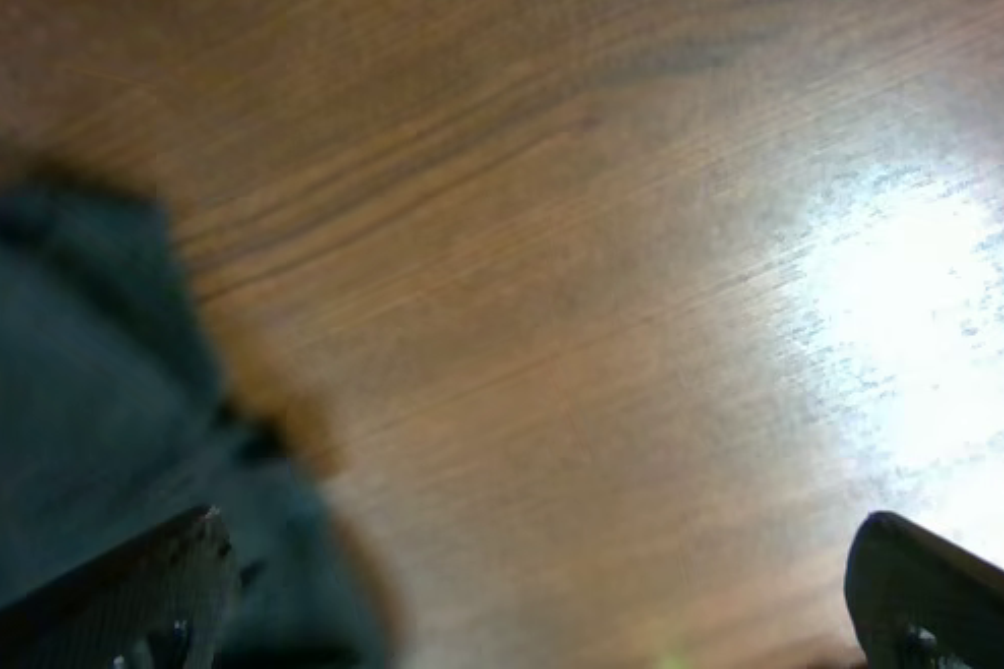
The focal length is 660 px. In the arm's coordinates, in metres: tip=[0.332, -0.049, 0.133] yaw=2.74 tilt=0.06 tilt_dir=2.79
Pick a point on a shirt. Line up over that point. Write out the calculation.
Shirt: at (61, 405)
Where the gripper would land: (516, 229)
Error right in the picture ≈ -0.170 m
Error up in the picture ≈ -0.067 m
Picture right, in the arm's axes = (cos(yaw), sin(yaw)) = (cos(2.74), sin(2.74)) = (-0.920, 0.391)
Picture up, in the arm's axes = (-sin(yaw), cos(yaw)) = (-0.391, -0.920)
Move = error right × picture right + error up × picture up = -0.170 × (-0.920, 0.391) + (-0.067) × (-0.391, -0.920) = (0.183, -0.005) m
Target = tip + move = (0.332, -0.049) + (0.183, -0.005) = (0.515, -0.054) m
Distance to move = √(0.183² + (-0.005)²) = 0.183 m
Already lined up (within 0.02 m)? 0.183 ≥ 0.02, so no
